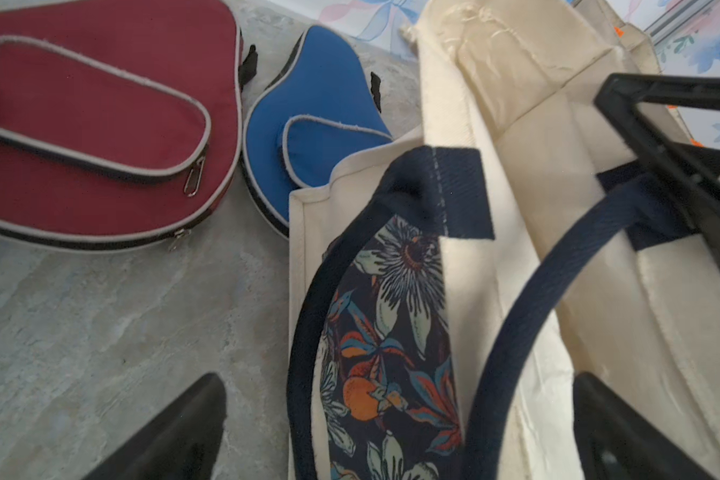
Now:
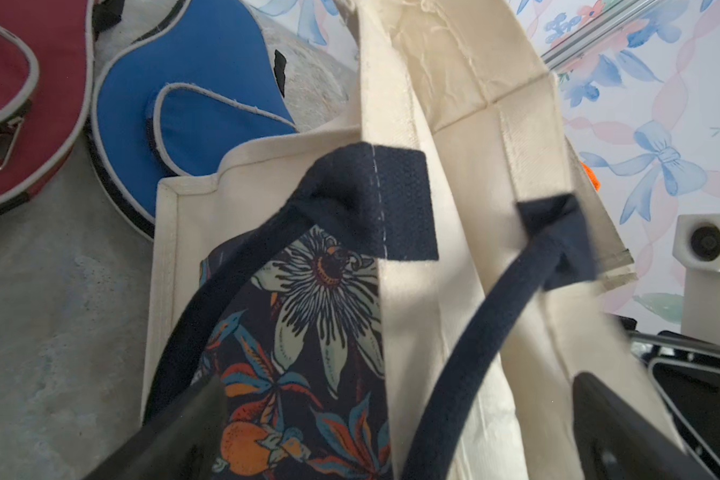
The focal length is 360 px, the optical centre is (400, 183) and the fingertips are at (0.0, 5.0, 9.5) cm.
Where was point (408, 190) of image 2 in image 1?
[465, 181]
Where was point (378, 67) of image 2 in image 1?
[436, 83]
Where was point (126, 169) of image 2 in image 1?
[268, 186]
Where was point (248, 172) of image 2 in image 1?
[350, 180]
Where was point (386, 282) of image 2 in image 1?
[447, 255]
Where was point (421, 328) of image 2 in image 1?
[479, 297]
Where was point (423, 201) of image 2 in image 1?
[479, 189]
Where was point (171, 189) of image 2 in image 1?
[298, 199]
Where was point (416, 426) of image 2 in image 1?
[476, 385]
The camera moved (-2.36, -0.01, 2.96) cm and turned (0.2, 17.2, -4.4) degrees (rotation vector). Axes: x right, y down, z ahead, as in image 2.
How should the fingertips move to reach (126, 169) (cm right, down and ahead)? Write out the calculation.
In image 1: (268, 186)
Lens distortion: small
With the camera's turn undone = (268, 186) rotated by (-0.2, -17.2, 4.4) degrees = (126, 171)
Disparity in y = 171 - 169 = 2 px, too small to triangulate
Depth by eye ~ 24.0 cm
Right of the camera = (x - centre x) * depth / focal length = (126 - 400) * 24.0 / 360 = -18.3 cm
Down from the camera = (y - centre y) * depth / focal length = (169 - 183) * 24.0 / 360 = -0.9 cm
Offset = (right, down, depth) - fingertips = (-18.3, -0.9, 24.0) - (0.0, 5.0, 9.5) = (-18.3, -5.9, 14.5) cm
Would the fingertips close on that exact spot? no
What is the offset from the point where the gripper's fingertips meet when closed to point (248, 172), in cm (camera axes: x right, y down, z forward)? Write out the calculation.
In image 1: (350, 180)
Lens distortion: small
With the camera's turn undone = (350, 180) rotated by (-0.2, -17.2, 4.4) degrees = (232, 172)
Disparity in x = 232 - 248 = -16 px
Pixels from centre = 232 - 400 = -168 px
Depth = (focal length * move right - pixels from centre * move ahead) / disparity = (360 * (-2.36) - (-168) * 2.96) / (-16) = (-849.6 - (-497.28)) / (-16) = -352.32 / (-16) = 22.0 cm
Right of the camera = (x - centre x) * depth / focal length = (248 - 400) * 22.0 / 360 = -9.3 cm
Down from the camera = (y - centre y) * depth / focal length = (172 - 183) * 22.0 / 360 = -0.7 cm
Offset = (right, down, depth) - fingertips = (-9.3, -0.7, 22.0) - (0.0, 5.0, 9.5) = (-9.3, -5.7, 12.5) cm
Would the fingertips close on that exact spot? no
